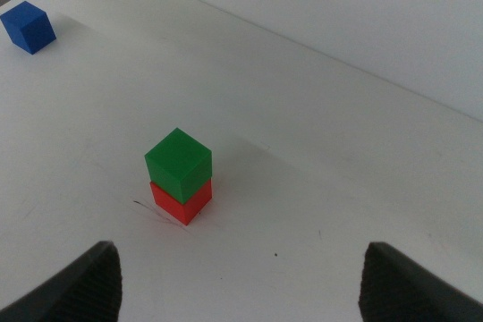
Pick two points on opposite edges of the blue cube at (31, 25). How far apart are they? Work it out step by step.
Actual span: about 6.7 cm
Opposite edges: (10, 38), (47, 16)
Span in pixels = sqrt((47 - 10)^2 + (38 - 16)^2) = 43 px
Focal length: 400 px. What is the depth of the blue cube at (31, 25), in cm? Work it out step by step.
Depth = focal length * actual span / span in pixels = 400 * 6.7 / 43 = 62.3 cm
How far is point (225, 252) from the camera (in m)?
0.472
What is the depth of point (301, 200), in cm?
51.2
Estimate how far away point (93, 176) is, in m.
0.524
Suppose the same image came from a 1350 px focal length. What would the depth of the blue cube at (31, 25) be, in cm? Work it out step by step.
Depth = focal length * actual span / span in pixels = 1350 * 6.7 / 43 = 210.3 cm
